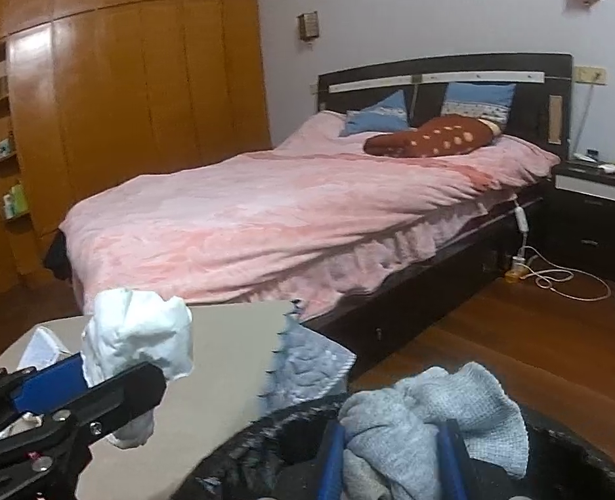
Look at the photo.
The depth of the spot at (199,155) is 11.6 feet.
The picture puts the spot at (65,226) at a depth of 5.5 feet.
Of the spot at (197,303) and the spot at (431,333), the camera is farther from the spot at (431,333).
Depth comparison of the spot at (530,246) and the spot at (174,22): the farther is the spot at (174,22).
